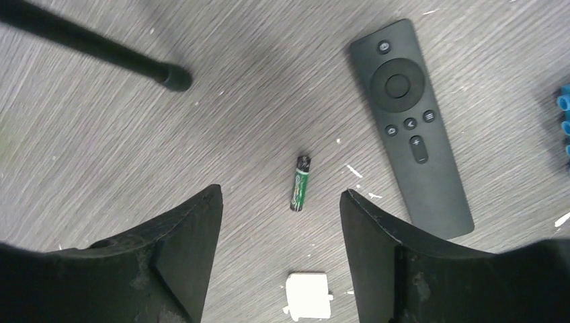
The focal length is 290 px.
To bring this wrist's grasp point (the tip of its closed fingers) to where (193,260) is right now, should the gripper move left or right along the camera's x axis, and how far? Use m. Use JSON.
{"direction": "left", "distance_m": 0.031}

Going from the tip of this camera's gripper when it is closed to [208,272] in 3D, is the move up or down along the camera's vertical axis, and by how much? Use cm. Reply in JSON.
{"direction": "down", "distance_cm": 3.1}

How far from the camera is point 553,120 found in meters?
0.179

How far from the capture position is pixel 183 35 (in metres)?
0.201

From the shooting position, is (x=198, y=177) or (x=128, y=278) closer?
(x=128, y=278)

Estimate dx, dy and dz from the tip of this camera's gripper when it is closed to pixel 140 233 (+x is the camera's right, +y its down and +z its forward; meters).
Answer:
(-0.041, 0.004, -0.063)

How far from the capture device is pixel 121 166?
0.819ft

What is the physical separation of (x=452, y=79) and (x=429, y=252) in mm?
151

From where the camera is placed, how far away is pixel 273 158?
0.221 m

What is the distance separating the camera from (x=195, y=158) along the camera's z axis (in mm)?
234

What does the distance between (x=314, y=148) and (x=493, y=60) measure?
0.403 ft

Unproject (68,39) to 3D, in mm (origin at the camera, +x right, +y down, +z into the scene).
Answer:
(-96, -54, 126)

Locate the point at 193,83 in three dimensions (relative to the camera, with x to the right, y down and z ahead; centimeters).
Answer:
(-6.8, -5.8, 21.2)

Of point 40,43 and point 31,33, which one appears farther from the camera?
point 40,43

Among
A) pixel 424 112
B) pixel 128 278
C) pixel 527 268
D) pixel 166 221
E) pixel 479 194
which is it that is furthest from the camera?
pixel 479 194

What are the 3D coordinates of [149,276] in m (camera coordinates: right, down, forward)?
(-0.034, 0.028, 0.072)

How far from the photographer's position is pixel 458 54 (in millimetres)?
176

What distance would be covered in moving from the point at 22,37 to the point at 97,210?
0.153m

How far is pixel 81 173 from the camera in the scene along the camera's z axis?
260 mm

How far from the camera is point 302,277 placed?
0.824 feet

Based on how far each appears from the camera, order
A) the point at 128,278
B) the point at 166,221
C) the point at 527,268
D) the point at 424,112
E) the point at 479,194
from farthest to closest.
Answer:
the point at 479,194, the point at 424,112, the point at 166,221, the point at 128,278, the point at 527,268

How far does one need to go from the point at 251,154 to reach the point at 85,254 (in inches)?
6.50

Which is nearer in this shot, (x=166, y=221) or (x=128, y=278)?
(x=128, y=278)

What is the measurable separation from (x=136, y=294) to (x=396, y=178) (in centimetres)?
17.3

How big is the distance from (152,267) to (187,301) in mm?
33

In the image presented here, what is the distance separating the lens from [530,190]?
0.642 ft

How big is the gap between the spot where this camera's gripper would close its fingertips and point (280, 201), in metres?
0.085
